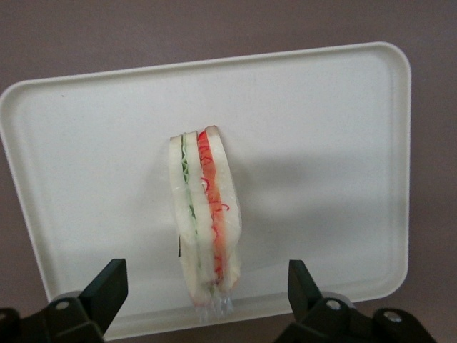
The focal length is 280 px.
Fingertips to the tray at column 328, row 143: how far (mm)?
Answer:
about 180 millimeters
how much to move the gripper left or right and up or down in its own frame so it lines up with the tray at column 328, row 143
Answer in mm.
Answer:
right 111 millimeters; up 64 millimeters
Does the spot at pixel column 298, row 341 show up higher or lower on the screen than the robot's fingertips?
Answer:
lower
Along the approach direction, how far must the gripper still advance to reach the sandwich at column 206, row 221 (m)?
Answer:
about 0.049 meters
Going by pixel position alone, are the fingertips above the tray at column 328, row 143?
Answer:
no
